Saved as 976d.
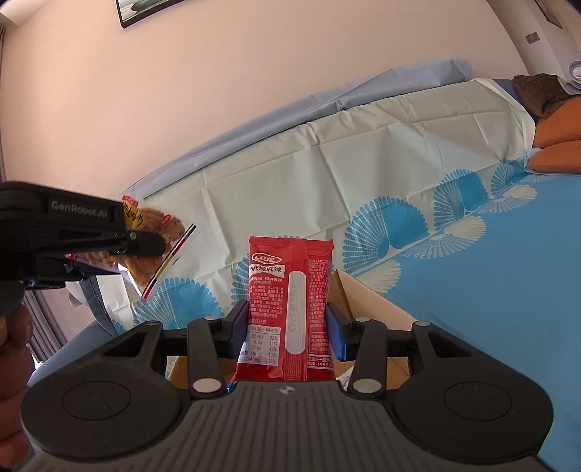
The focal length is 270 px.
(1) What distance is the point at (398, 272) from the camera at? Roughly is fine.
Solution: 588 millimeters
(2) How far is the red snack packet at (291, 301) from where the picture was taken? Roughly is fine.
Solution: 129 millimeters
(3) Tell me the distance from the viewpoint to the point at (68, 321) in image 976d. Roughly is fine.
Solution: 807 millimeters
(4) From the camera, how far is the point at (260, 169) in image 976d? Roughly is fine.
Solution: 683 millimeters
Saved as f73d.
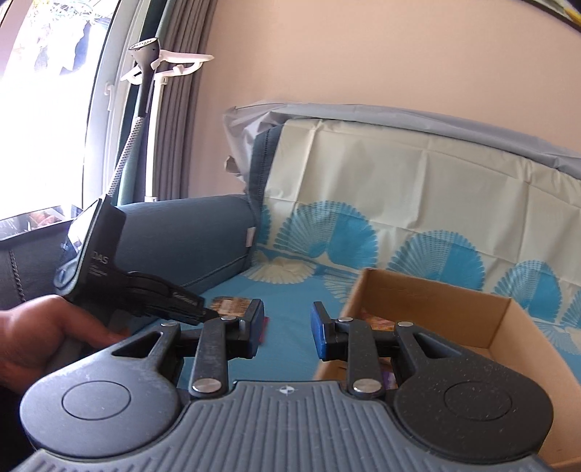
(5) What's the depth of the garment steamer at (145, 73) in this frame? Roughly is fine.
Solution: 631 millimeters
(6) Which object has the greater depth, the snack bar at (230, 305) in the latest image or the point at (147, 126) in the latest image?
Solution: the point at (147, 126) in the latest image
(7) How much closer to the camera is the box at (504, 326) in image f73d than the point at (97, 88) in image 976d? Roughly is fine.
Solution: 398 millimeters
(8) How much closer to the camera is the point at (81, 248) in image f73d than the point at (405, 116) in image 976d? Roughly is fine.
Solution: 537 millimeters
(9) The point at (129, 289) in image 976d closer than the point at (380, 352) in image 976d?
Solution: no
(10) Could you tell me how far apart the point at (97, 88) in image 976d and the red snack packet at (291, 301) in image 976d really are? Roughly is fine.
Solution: 1136 millimeters
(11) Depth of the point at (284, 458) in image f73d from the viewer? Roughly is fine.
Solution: 36 millimeters
